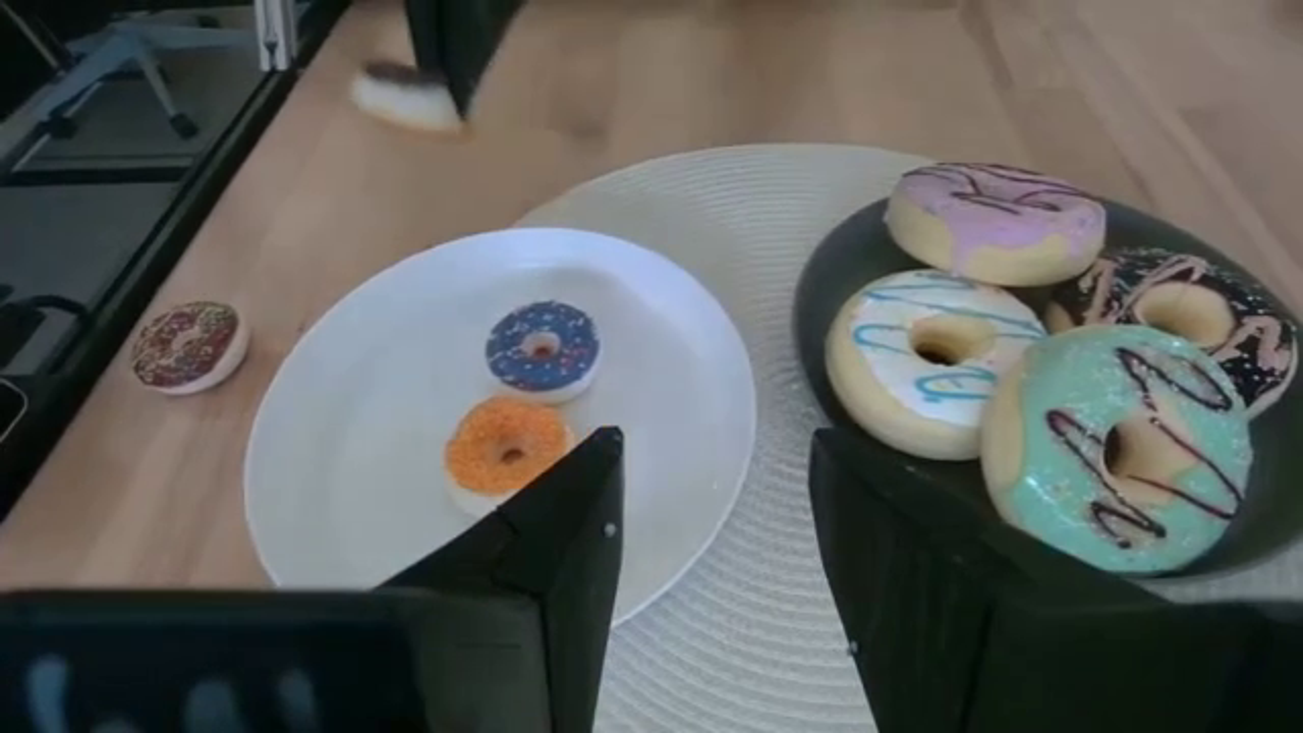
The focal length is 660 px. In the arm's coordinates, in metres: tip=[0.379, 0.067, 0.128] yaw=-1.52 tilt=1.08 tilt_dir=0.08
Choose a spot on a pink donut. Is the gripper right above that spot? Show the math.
Pink donut: at (998, 222)
Going straight down, the gripper lands at: (710, 689)
Offset right in the picture ≈ 0.115 m
Offset up in the picture ≈ 0.144 m
Picture right, in the arm's axes = (cos(yaw), sin(yaw)) = (cos(-1.52), sin(-1.52)) = (0.051, -0.999)
Picture up, in the arm's axes = (-sin(yaw), cos(yaw)) = (0.999, 0.051)
Move = offset right × picture right + offset up × picture up = 0.115 × (0.051, -0.999) + 0.144 × (0.999, 0.051) = (0.150, -0.108) m
Goal = tip + move = (0.379, 0.067) + (0.150, -0.108) = (0.529, -0.041) m
Distance to move = √(0.150² + (-0.108)²) = 0.185 m
Lined up (within 0.02 m)? 0.185 ≥ 0.02, so no
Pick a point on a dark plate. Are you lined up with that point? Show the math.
Dark plate: at (858, 255)
Going straight down, the gripper lands at: (710, 689)
Offset right in the picture ≈ 0.074 m
Offset up in the picture ≈ 0.168 m
Picture right, in the arm's axes = (cos(yaw), sin(yaw)) = (cos(-1.52), sin(-1.52)) = (0.051, -0.999)
Picture up, in the arm's axes = (-sin(yaw), cos(yaw)) = (0.999, 0.051)
Move = offset right × picture right + offset up × picture up = 0.074 × (0.051, -0.999) + 0.168 × (0.999, 0.051) = (0.172, -0.065) m
Goal = tip + move = (0.379, 0.067) + (0.172, -0.065) = (0.551, 0.002) m
Distance to move = √(0.172² + (-0.065)²) = 0.184 m
Lined up (within 0.02 m)? 0.184 ≥ 0.02, so no
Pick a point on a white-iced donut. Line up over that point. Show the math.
White-iced donut: at (929, 334)
Going straight down, the gripper lands at: (710, 689)
Offset right in the picture ≈ 0.091 m
Offset up in the picture ≈ 0.119 m
Picture right, in the arm's axes = (cos(yaw), sin(yaw)) = (cos(-1.52), sin(-1.52)) = (0.051, -0.999)
Picture up, in the arm's axes = (-sin(yaw), cos(yaw)) = (0.999, 0.051)
Move = offset right × picture right + offset up × picture up = 0.091 × (0.051, -0.999) + 0.119 × (0.999, 0.051) = (0.124, -0.085) m
Goal = tip + move = (0.379, 0.067) + (0.124, -0.085) = (0.503, -0.018) m
Distance to move = √(0.124² + (-0.085)²) = 0.150 m
Lined up before the move (within 0.02 m)? 0.150 ≥ 0.02, so no
